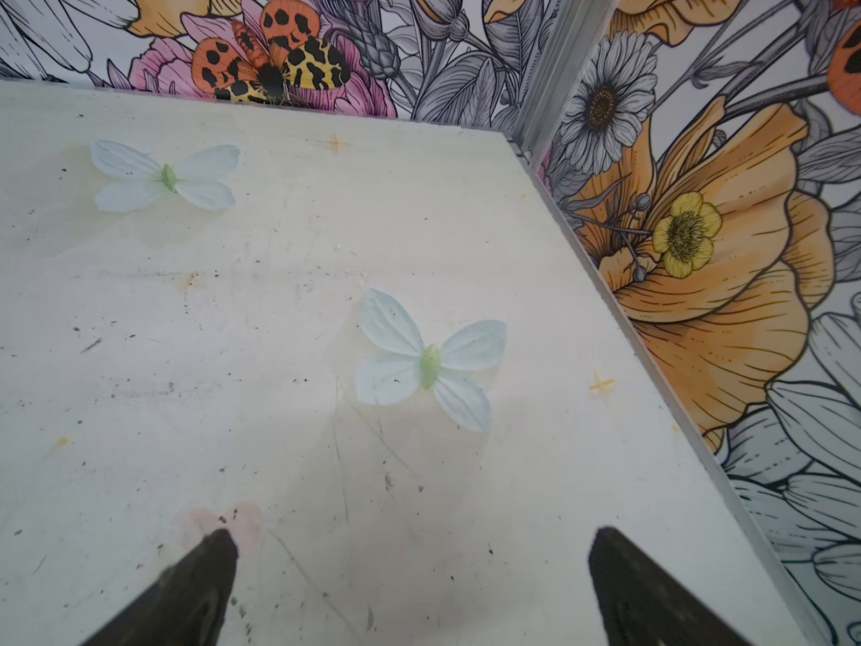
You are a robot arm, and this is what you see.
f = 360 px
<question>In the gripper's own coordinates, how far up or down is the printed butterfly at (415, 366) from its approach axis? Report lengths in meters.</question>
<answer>0.031m down</answer>
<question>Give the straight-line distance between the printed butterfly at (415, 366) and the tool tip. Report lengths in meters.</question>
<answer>0.142m</answer>
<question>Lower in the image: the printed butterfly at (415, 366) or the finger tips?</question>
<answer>the finger tips</answer>
